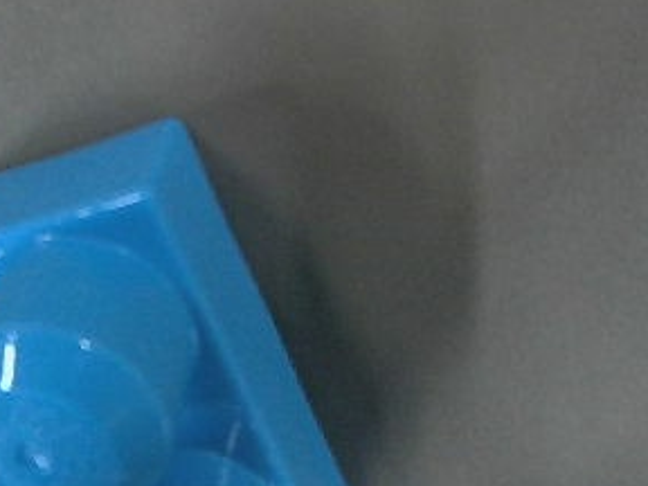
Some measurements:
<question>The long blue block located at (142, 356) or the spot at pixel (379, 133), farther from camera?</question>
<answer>The spot at pixel (379, 133)</answer>
